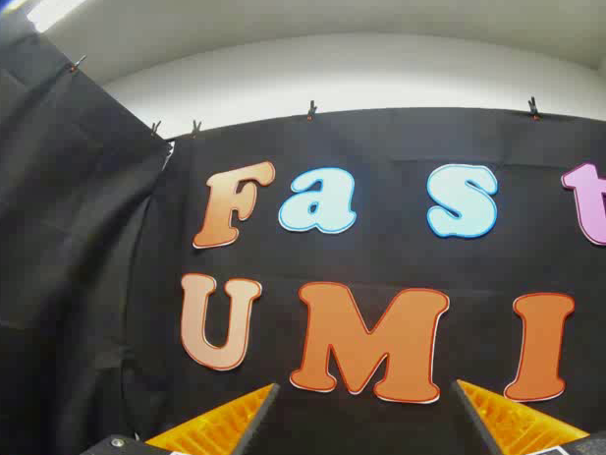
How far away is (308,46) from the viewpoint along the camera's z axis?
1850 millimetres

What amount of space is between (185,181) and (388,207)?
800mm

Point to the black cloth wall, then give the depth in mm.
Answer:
(394, 438), 542 mm

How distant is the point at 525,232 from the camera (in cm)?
64.1

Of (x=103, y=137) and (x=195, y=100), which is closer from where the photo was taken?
(x=103, y=137)

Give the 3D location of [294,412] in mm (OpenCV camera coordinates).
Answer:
(-43, 500, 654)

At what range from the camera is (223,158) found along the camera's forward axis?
117.2 cm

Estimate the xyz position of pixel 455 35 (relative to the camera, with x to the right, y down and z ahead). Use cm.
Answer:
(91.0, -151.8, 161.7)

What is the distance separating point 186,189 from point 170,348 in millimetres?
653

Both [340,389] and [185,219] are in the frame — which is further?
[185,219]

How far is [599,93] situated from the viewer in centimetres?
120.3

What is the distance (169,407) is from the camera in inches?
31.53

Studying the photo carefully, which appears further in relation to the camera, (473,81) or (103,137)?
(473,81)

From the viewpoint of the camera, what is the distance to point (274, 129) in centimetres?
114.4

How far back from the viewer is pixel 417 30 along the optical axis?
1.674m

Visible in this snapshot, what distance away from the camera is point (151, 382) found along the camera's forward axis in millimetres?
860

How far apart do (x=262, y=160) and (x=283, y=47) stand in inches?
56.31

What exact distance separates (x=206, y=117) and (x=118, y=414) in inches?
67.86
